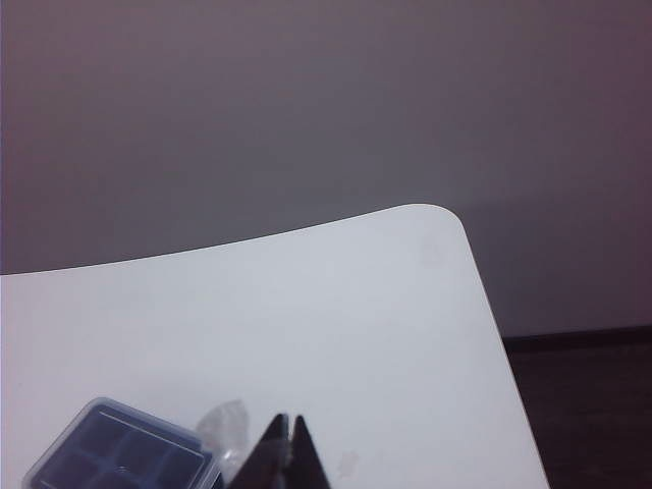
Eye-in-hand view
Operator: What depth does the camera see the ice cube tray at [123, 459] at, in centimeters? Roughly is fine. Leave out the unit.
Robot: 28
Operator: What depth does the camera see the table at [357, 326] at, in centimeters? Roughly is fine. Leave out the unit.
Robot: 37
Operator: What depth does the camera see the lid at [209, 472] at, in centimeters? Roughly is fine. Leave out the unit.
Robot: 26
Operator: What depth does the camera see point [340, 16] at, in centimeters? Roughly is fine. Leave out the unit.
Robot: 64
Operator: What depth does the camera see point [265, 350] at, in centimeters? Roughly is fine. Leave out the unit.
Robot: 37
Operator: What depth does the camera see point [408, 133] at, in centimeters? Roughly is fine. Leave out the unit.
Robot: 75
